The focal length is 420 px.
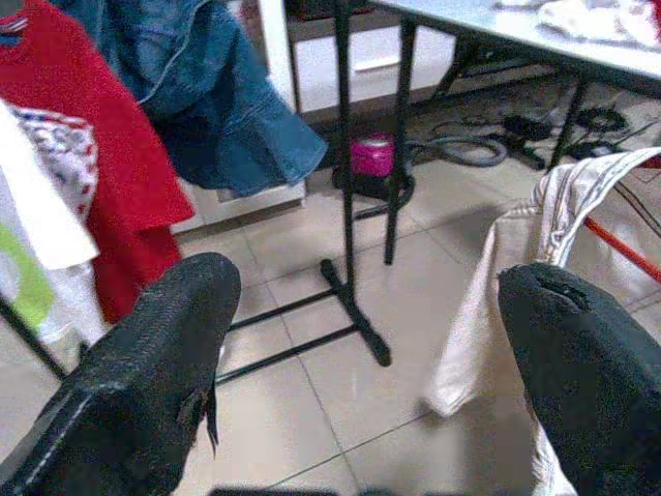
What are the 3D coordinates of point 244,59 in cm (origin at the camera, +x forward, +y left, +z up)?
(62.4, 12.7, 28.0)

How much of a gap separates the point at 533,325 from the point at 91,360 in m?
0.079

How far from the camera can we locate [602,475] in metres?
0.066

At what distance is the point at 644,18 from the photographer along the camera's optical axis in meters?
0.514

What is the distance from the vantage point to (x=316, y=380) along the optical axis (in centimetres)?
107.1

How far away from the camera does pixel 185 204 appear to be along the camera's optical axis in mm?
654

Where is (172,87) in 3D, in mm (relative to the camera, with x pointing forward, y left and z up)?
(608, 229, 232)

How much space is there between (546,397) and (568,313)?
1.9cm

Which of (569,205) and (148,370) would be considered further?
(569,205)

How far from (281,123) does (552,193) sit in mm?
470

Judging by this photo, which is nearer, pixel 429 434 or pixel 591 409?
pixel 591 409

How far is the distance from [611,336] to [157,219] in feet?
2.145

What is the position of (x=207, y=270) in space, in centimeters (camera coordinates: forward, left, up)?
(8.7, 2.5, -0.5)

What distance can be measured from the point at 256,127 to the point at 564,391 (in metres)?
0.676

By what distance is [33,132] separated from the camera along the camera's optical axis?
52.9 cm

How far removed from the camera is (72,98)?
54.2cm

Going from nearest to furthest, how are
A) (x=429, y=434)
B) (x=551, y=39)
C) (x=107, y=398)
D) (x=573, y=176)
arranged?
(x=107, y=398) < (x=573, y=176) < (x=551, y=39) < (x=429, y=434)

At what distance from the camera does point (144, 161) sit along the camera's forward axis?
592 millimetres

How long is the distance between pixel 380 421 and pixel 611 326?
38.45 inches

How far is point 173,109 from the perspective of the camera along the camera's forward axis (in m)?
0.625

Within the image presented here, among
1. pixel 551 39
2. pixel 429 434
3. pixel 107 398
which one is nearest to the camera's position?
pixel 107 398

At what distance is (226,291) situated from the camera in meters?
0.092

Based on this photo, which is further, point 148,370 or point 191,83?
point 191,83
